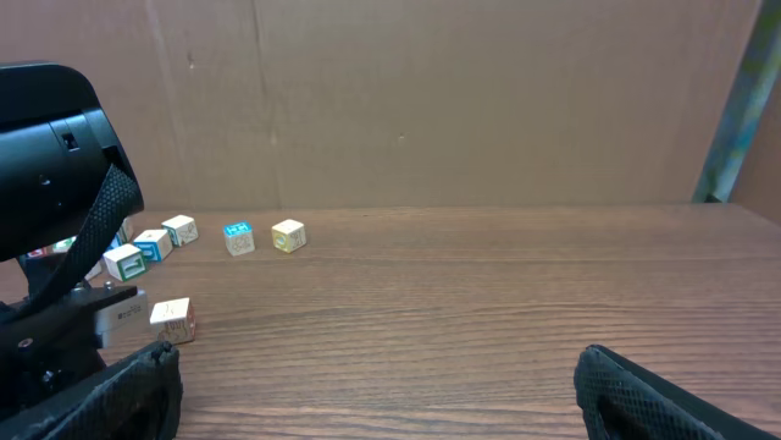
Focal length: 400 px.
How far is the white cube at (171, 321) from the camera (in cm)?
36.3
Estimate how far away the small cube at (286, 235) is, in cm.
50.0
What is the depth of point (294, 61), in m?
0.550
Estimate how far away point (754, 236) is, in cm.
53.1
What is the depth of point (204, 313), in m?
0.401
